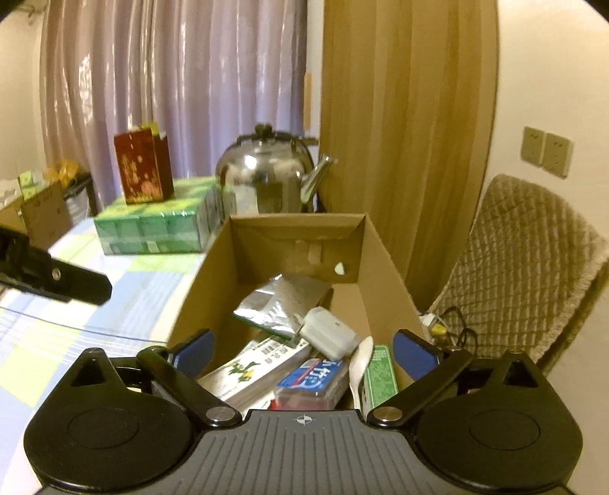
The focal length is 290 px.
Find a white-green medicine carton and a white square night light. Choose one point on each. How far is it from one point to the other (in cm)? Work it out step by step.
White-green medicine carton: pixel (255, 371), depth: about 26.8 cm
White square night light: pixel (329, 333), depth: about 30.1 cm
Difference in the image plane: about 8.3 cm
Depth difference = 30.1 - 26.8 = 3.3 cm
Distance = sqrt(difference in the image plane^2 + depth difference^2) = sqrt(8.3^2 + 3.3^2) = 8.9 cm
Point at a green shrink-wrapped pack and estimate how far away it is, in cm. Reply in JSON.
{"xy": [152, 224], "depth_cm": 51.4}
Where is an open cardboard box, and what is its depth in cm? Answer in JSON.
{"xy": [384, 251], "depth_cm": 32.6}
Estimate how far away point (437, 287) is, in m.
0.904
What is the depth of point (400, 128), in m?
0.623
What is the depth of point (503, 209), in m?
0.551
